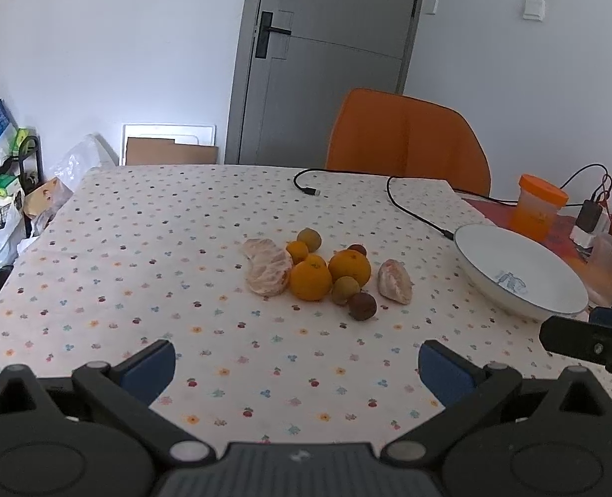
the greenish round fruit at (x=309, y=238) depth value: 41 centimetres
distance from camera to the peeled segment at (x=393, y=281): 36 centimetres
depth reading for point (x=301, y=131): 177 centimetres
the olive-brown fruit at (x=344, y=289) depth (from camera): 33 centimetres
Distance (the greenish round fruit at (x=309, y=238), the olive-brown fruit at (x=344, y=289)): 10 centimetres
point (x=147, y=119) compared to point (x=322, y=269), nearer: point (x=322, y=269)
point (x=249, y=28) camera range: 144 centimetres
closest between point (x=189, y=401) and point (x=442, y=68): point (x=189, y=401)
